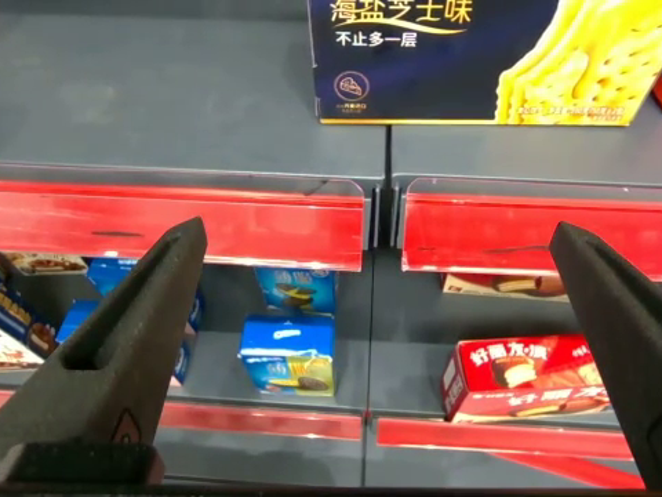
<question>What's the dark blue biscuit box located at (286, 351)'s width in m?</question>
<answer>0.099 m</answer>
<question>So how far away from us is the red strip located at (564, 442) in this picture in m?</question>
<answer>0.536 m</answer>
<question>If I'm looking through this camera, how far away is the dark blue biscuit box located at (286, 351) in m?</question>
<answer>0.471 m</answer>
